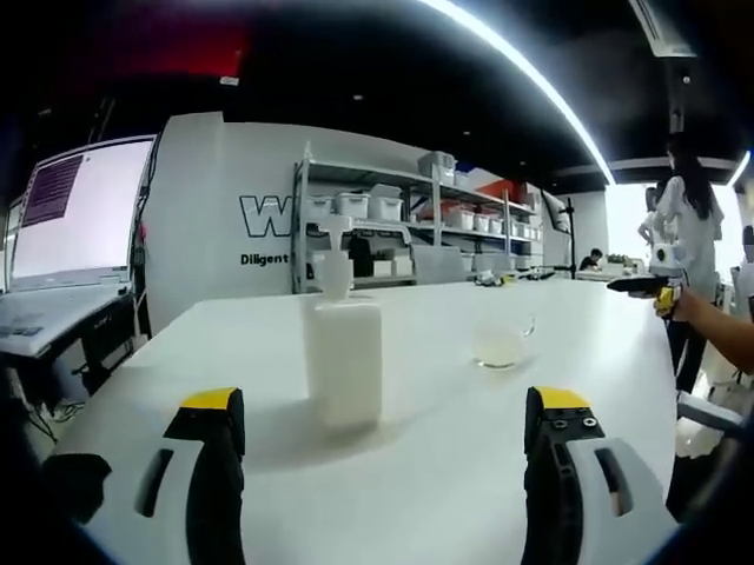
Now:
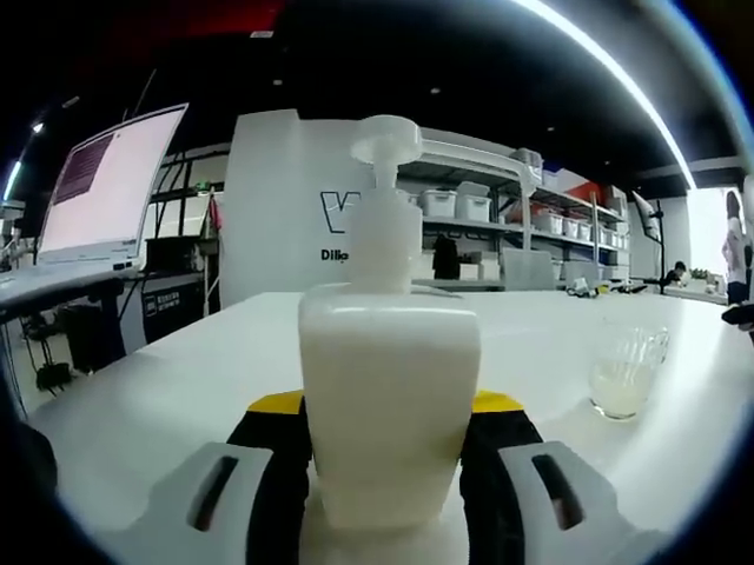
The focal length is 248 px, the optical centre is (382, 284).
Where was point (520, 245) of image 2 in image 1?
[430, 241]
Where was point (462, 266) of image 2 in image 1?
[376, 263]
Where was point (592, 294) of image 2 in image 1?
[497, 284]
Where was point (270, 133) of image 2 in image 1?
[194, 136]
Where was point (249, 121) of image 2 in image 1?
[178, 124]
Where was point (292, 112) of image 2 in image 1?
[218, 114]
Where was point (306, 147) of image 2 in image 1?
[228, 151]
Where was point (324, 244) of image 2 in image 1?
[243, 248]
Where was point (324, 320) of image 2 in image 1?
[321, 312]
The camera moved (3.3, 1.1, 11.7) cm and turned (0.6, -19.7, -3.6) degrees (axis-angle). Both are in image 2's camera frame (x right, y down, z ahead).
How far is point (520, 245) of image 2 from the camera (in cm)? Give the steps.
In image 1: (430, 241)
Lens distortion: too large to triangulate
Depth ≈ 247.1 cm
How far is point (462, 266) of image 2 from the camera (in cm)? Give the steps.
In image 1: (376, 263)
Lens distortion: small
With the camera's turn undone = (376, 263) rotated by (-0.6, 19.7, 3.6) degrees = (465, 267)
Shift in x = 465 - 462 = 3 px, too small to triangulate
Depth ≈ 241.7 cm
